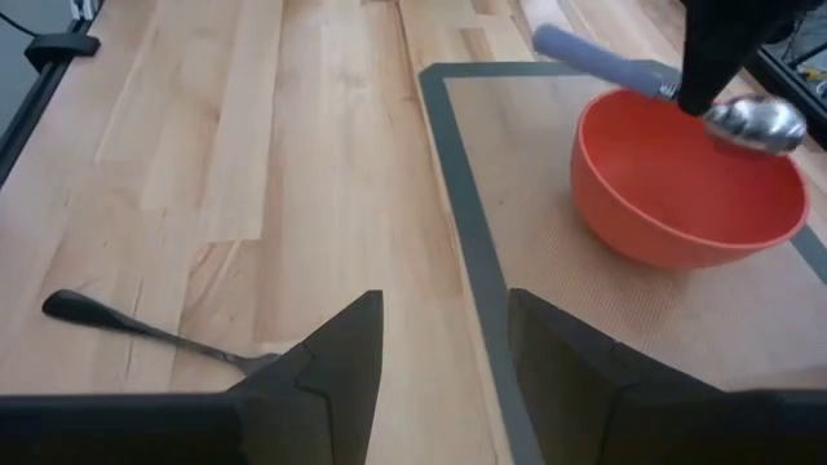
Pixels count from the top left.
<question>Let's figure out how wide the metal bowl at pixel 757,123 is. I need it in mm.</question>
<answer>33</answer>
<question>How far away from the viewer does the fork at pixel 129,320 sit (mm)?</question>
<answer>263</answer>
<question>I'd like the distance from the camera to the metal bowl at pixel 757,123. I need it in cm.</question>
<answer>23.9</answer>
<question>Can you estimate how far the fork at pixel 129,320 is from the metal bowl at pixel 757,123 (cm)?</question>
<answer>39.6</answer>
